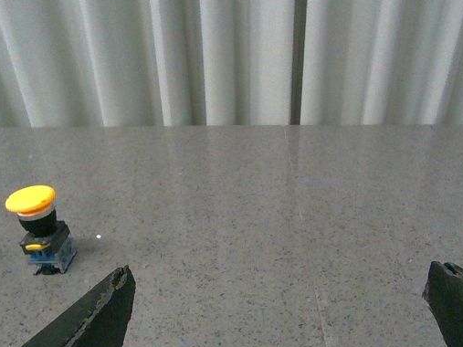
In this image, is the yellow button at pixel column 37, row 226 less than 13 cm from the tips of the fingers? no
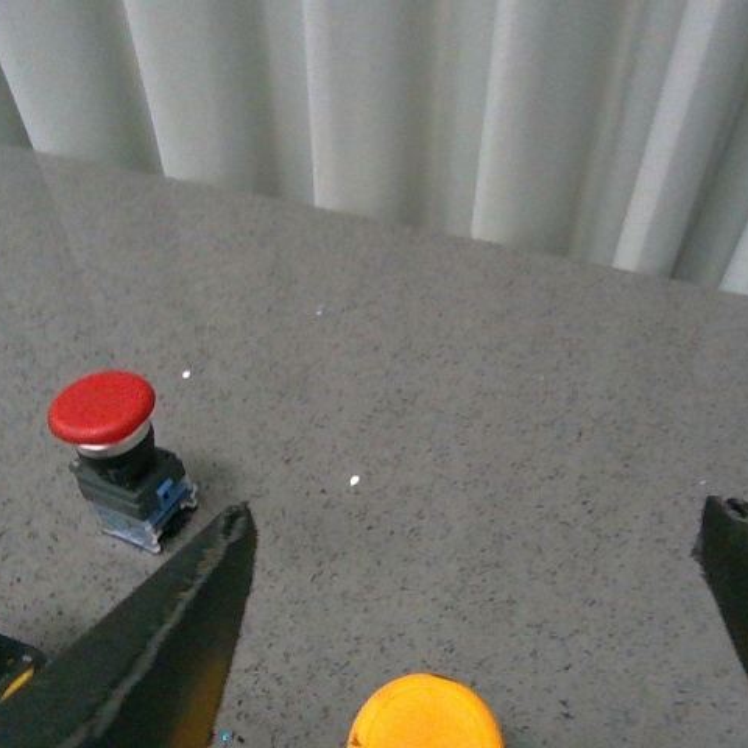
In this image, is the yellow cap less than 3 cm from the tips of the fingers? no
